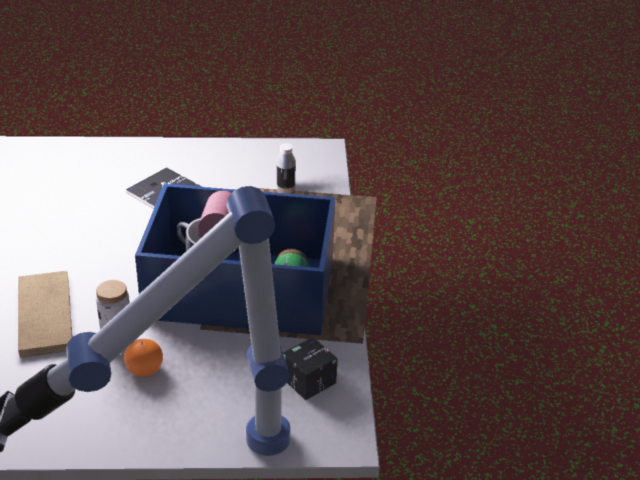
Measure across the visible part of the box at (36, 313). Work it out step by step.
Physical span ≈ 10.5 cm
Endpoints: (18, 315), (70, 312)
Span in pixels = √((70 - 18)² + (315 - 312)²) = 52 px
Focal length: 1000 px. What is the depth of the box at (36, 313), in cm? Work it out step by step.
Distance from the camera = focal length × physical span / span in pixels = 1000 × 10.5 / 52 = 201.9 cm
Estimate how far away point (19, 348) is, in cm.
199.4
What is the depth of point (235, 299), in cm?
204.6
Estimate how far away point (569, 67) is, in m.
4.68
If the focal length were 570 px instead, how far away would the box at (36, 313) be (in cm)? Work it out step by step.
Distance from the camera = focal length × physical span / span in pixels = 570 × 10.5 / 52 = 115.1 cm
